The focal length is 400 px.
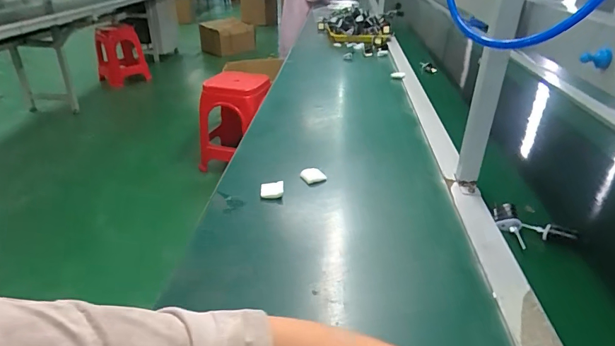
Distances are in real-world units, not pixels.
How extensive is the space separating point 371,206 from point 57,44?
238.1 cm

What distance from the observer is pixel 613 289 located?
98.1 cm

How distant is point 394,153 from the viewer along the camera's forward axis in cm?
87.3

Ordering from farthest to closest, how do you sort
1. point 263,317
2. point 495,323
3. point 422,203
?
1. point 422,203
2. point 495,323
3. point 263,317

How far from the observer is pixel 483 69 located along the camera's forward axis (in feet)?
1.998

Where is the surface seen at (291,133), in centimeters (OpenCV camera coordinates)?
(-3.5, -8.7, 87.1)

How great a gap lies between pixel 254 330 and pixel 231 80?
1.852 metres

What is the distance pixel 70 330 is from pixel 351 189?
533 millimetres

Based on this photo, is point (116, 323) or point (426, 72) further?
point (426, 72)

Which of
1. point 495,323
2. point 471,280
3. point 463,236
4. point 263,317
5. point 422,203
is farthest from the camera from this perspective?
point 422,203

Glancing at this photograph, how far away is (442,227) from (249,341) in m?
0.395

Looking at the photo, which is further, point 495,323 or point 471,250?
point 471,250

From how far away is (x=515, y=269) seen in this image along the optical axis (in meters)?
0.515

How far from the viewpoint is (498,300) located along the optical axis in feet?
1.549

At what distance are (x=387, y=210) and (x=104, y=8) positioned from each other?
2.373 m

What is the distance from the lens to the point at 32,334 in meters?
0.199

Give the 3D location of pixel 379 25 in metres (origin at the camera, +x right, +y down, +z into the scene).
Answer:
(0.314, -0.649, 1.749)

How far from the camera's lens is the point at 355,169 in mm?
776

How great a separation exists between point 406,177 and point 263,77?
132.5 cm

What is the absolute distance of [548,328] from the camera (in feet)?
1.435

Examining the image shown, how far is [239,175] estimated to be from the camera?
0.731 m

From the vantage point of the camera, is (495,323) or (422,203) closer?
(495,323)

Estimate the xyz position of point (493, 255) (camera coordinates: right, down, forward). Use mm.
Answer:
(251, 112, 539)
